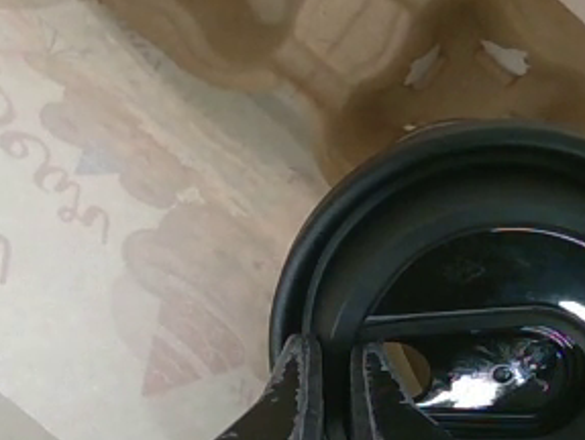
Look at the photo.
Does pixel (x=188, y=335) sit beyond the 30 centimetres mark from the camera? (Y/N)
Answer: N
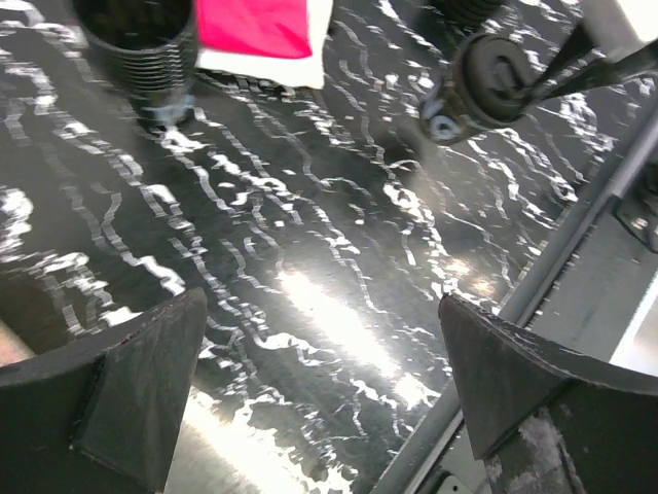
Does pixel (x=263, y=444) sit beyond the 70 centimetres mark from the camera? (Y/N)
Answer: N
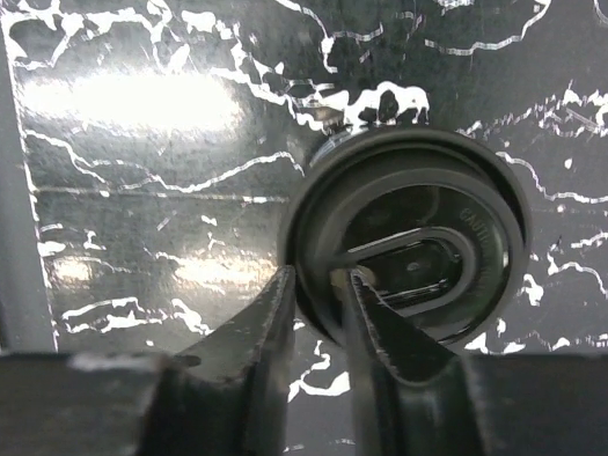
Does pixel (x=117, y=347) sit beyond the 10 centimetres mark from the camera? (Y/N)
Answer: Y
